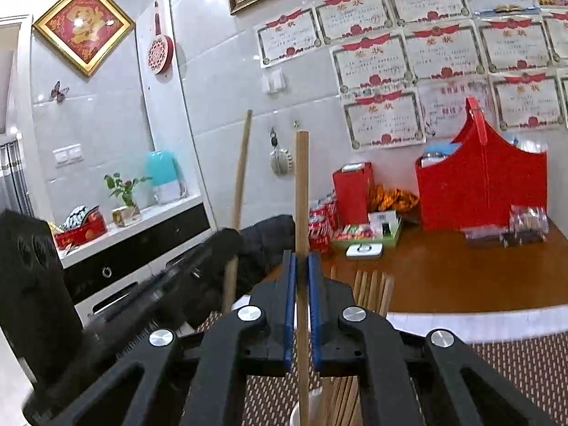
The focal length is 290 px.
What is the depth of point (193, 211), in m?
1.381
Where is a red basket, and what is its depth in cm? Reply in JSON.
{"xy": [470, 189], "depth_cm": 69.2}
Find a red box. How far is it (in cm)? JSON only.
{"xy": [352, 185], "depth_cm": 92.7}
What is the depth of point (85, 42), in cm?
107.0
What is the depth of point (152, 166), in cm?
135.1
